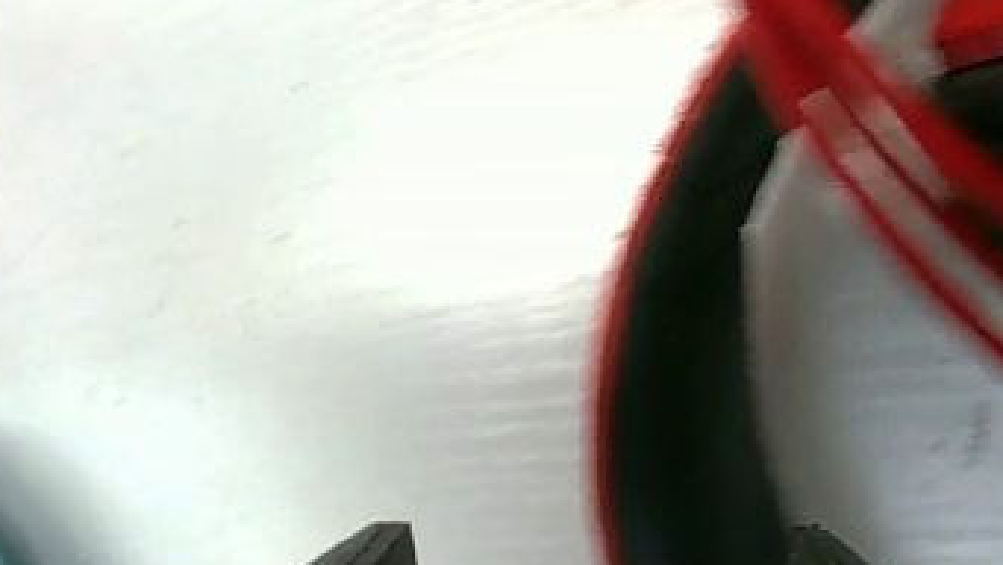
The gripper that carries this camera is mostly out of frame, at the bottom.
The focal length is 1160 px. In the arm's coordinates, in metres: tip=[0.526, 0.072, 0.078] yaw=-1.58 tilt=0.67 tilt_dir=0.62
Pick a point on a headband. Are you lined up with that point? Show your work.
Headband: at (689, 442)
Spot straight below the gripper: (664, 490)
Offset right in the picture ≈ 0.001 m
Offset up in the picture ≈ 0.006 m
Picture right, in the arm's axes = (cos(yaw), sin(yaw)) = (cos(-1.58), sin(-1.58)) = (-0.009, -1.000)
Picture up, in the arm's axes = (-sin(yaw), cos(yaw)) = (1.000, -0.009)
Move = offset right · picture right + offset up · picture up = 0.001 · (-0.009, -1.000) + 0.006 · (1.000, -0.009) = (0.006, -0.001) m
New position = tip + move = (0.526, 0.072) + (0.006, -0.001) = (0.532, 0.071) m
Length of the move = √(0.006² + (-0.001)²) = 0.006 m
Lined up (within 0.02 m)? 0.006 < 0.02, so yes
